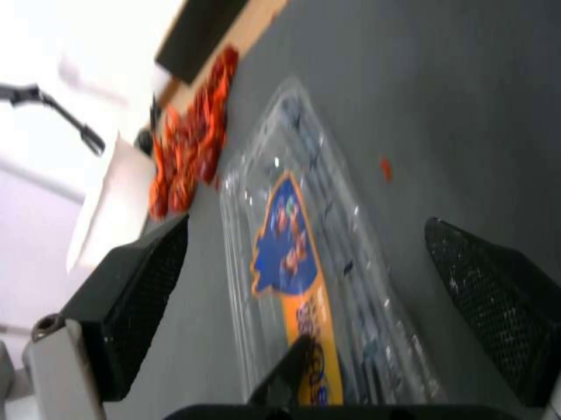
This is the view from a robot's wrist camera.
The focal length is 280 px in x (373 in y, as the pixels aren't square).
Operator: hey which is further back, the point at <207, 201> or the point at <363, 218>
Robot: The point at <207, 201>, by depth.
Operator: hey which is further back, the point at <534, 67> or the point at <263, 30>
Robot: The point at <263, 30>, by depth.
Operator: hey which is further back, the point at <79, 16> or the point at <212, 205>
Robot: The point at <79, 16>, by depth.
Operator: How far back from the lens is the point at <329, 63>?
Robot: 255 millimeters or so.
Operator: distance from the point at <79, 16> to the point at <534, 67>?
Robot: Around 788 millimeters.
